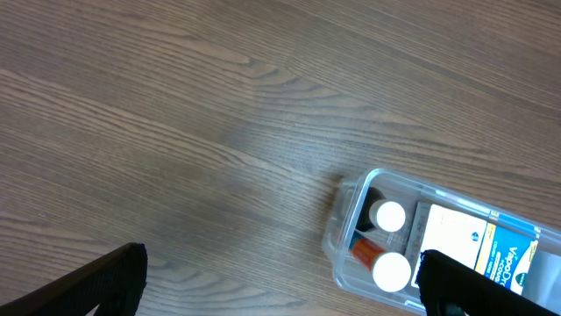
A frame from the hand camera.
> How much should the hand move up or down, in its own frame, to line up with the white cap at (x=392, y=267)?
Down 12.3 cm
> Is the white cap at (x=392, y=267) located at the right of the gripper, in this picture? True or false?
True
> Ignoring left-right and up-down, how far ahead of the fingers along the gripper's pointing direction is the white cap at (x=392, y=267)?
11.2 cm
